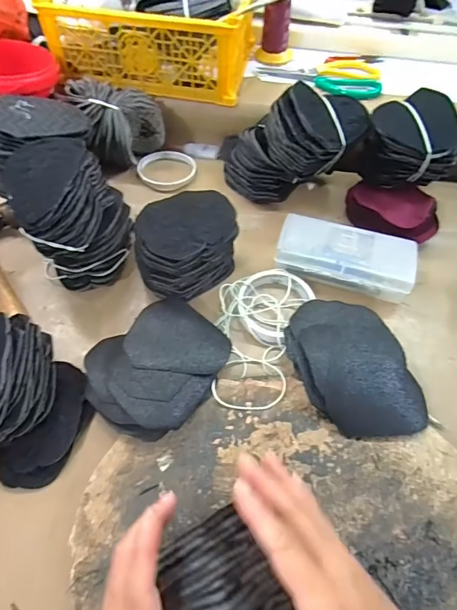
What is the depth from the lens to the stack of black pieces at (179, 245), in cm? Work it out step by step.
Edge pixels: (186, 191), (186, 301)
Real size across the view: about 12.8 cm
Apparent size = 301 - 191 = 110 px
Focal length: about 400 px
Distance from the camera = focal length * real size / apparent size = 400 * 12.8 / 110 = 46.5 cm
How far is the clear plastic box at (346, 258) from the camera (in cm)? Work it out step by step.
Edge pixels: (278, 242), (416, 274)
Real size across the view: about 17.9 cm
Apparent size = sqrt((416 - 278)^2 + (274 - 242)^2) = 142 px
Distance from the camera = focal length * real size / apparent size = 400 * 17.9 / 142 = 50.4 cm
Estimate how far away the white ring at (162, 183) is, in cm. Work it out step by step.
Edge pixels: (136, 170), (197, 170)
Real size across the view: about 9.1 cm
Apparent size = 197 - 136 = 61 px
Distance from the camera = focal length * real size / apparent size = 400 * 9.1 / 61 = 59.7 cm
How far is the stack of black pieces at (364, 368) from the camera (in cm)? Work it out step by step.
Edge pixels: (317, 299), (386, 438)
Real size across the view: about 16.5 cm
Apparent size = sqrt((386 - 317)^2 + (438 - 299)^2) = 155 px
Distance from the camera = focal length * real size / apparent size = 400 * 16.5 / 155 = 42.6 cm
